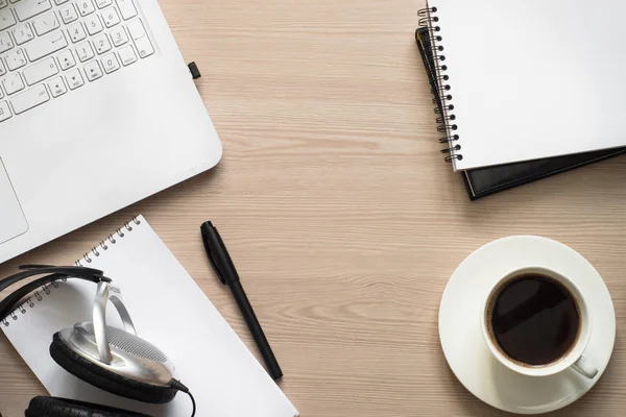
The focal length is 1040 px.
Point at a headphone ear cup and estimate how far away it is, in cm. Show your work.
Location: (106, 376)
Opposite edges: (50, 351), (168, 401)
Span in the image = sqrt((168 - 50)^2 + (401 - 351)^2) = 128 px
Physical span: about 9.9 cm
Depth = focal length * physical span / span in the image = 1040 * 9.9 / 128 = 80.4 cm
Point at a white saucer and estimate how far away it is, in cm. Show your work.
Location: (473, 340)
Opposite edges: (510, 238), (529, 413)
Span in the image = sqrt((529 - 510)^2 + (413 - 238)^2) = 176 px
Physical span: about 14.6 cm
Depth = focal length * physical span / span in the image = 1040 * 14.6 / 176 = 86.3 cm
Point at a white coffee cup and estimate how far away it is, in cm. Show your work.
Location: (574, 350)
Opposite edges: (495, 285), (595, 375)
Span in the image = sqrt((595 - 495)^2 + (375 - 285)^2) = 135 px
Physical span: about 10.7 cm
Depth = focal length * physical span / span in the image = 1040 * 10.7 / 135 = 82.4 cm
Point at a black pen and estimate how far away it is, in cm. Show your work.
Location: (238, 293)
Opposite edges: (202, 224), (278, 378)
Span in the image = sqrt((278 - 202)^2 + (378 - 224)^2) = 172 px
Physical span: about 14.5 cm
Depth = focal length * physical span / span in the image = 1040 * 14.5 / 172 = 87.7 cm
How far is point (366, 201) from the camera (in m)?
0.883
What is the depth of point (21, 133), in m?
0.870
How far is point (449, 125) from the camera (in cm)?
85.8
